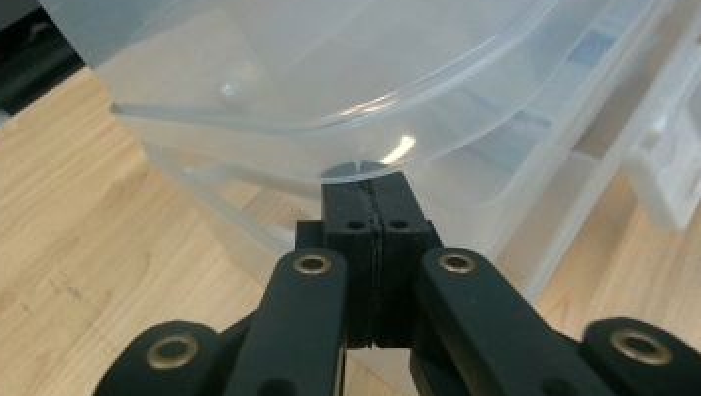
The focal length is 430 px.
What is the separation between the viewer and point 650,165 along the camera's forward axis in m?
0.180

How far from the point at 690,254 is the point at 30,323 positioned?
1.292 feet

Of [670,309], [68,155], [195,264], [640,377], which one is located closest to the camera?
[640,377]

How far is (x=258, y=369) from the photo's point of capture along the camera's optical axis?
2.15 inches

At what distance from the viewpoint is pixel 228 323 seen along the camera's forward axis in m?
0.247

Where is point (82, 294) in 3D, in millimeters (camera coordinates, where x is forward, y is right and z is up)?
(268, -175, -62)

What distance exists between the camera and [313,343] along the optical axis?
60 mm

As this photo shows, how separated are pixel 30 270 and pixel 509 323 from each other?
13.01 inches

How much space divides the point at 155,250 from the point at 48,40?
6.579 ft

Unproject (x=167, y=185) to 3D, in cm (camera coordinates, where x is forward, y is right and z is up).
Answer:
(31.8, -13.9, 1.0)

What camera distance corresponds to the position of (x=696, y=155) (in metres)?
0.217

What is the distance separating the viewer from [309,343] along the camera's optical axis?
60 mm

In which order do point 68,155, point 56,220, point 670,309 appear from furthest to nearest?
point 68,155 > point 56,220 > point 670,309

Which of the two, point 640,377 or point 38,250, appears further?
point 38,250

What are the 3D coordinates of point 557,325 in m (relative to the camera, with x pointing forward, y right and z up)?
(0.228, 0.108, -0.067)

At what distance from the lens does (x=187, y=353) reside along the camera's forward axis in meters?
0.059

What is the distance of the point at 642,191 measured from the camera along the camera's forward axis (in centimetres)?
19.0

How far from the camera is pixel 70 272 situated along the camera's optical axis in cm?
27.9

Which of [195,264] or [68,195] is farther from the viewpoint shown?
[68,195]

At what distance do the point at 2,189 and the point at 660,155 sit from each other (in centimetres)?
43.9

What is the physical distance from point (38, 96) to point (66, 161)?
5.043 feet

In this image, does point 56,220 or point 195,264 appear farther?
point 56,220

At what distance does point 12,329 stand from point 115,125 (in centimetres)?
18.4
